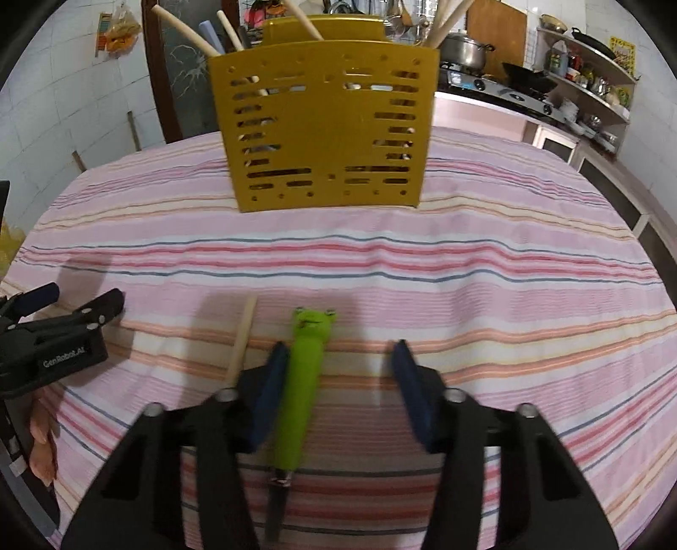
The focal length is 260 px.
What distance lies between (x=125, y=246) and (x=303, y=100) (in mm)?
199

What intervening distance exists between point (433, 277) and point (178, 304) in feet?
0.525

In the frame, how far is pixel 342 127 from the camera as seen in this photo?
6.20 inches

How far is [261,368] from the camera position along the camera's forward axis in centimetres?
9.3

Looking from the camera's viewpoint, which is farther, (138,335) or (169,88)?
(169,88)

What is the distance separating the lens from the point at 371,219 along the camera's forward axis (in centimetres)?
18.8

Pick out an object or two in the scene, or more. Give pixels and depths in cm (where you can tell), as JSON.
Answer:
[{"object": "yellow slotted holder", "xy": [330, 127], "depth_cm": 15.7}, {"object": "striped tablecloth", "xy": [466, 275], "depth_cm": 15.2}, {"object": "pot", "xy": [466, 51]}, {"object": "green utensil", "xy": [305, 364], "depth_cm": 11.3}, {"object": "wooden chopstick", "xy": [243, 339], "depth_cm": 12.7}]

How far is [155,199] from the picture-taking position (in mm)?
226

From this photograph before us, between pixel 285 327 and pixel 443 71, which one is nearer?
pixel 285 327

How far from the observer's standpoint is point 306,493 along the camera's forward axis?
8.1cm

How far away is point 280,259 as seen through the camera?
16.5 cm

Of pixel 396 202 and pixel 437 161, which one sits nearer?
pixel 396 202

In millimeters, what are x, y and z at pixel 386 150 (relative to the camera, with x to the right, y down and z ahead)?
(34, -93, 172)

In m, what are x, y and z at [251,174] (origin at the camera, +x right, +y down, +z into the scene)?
(-0.068, -0.080, 0.183)

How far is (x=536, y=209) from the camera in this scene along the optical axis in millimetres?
208

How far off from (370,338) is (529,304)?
11.0cm

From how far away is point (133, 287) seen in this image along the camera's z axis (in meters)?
0.150

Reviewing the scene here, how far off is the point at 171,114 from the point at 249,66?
5.645ft
